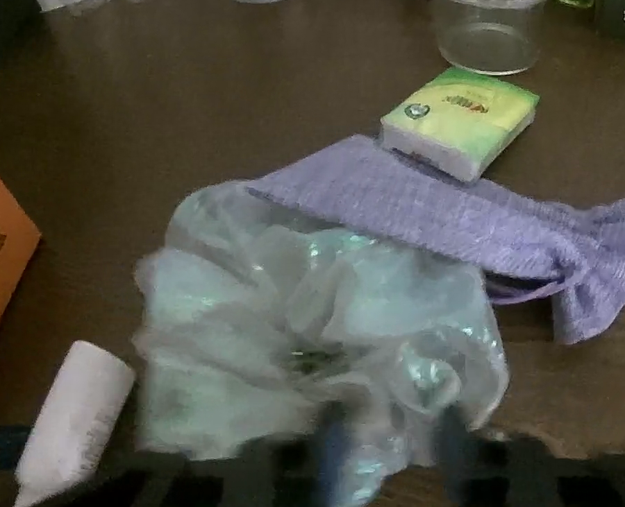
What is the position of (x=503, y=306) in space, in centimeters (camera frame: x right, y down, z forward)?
(7.1, 1.9, 18.3)

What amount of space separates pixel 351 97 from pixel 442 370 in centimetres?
18.4

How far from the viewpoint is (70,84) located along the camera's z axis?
36.4cm

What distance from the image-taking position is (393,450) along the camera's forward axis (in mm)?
124

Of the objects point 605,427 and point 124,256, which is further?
point 124,256

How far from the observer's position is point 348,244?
160 millimetres

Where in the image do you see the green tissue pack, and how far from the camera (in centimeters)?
(462, 119), 21.1 centimeters

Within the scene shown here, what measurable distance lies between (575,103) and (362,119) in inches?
4.51

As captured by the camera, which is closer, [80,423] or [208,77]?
[80,423]

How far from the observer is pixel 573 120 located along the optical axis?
23.6 centimetres

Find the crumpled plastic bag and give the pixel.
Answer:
(316, 320)

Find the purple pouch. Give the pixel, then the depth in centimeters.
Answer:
(462, 216), 16.7 centimeters

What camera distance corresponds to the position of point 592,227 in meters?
0.159

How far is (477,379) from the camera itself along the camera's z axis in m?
0.132

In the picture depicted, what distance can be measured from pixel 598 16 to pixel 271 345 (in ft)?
0.954

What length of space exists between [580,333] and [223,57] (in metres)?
0.278

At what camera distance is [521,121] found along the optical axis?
0.216m

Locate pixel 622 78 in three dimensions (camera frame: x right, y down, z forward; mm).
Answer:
(175, -107, 250)

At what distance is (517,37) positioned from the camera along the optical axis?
0.242 metres

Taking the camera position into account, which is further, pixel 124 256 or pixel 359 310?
pixel 124 256
